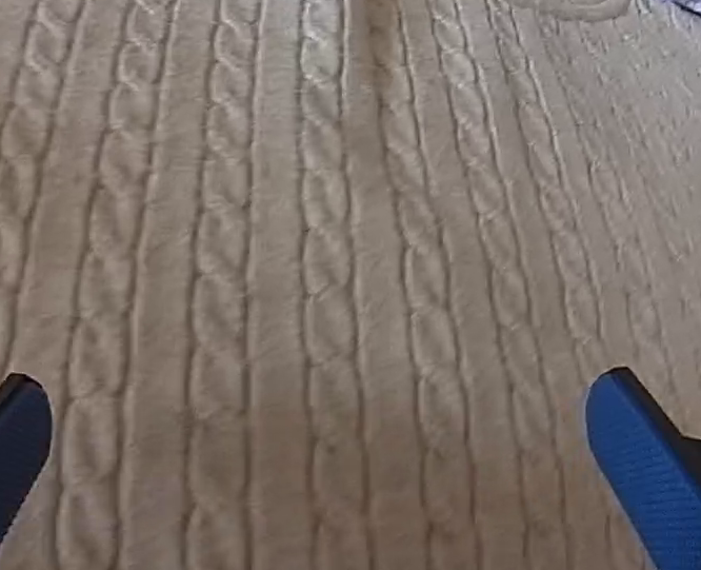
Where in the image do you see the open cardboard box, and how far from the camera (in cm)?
not found

Tell me the distance between the sweater seen at (283, 187) and the point at (161, 4). [cm] Number only.
8

